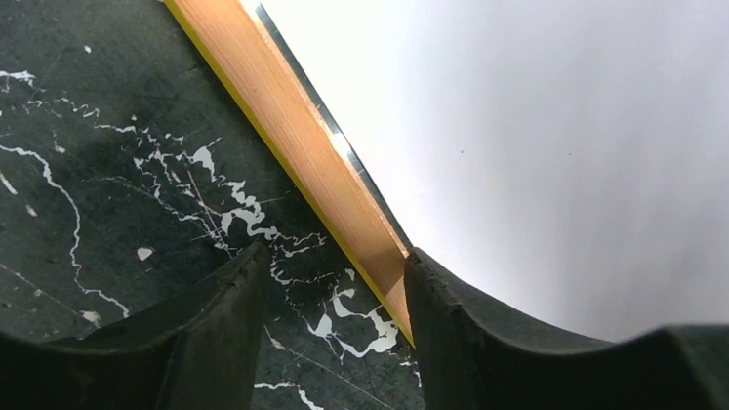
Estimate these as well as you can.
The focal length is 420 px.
In gripper-forward terms, how far away is the brown backing board at column 223, row 27 from the tips (inches)?
Around 1.1 inches to go.

Which way should the end effector shift to line up with the brown backing board at column 223, row 27, left or right?
I'd say left.

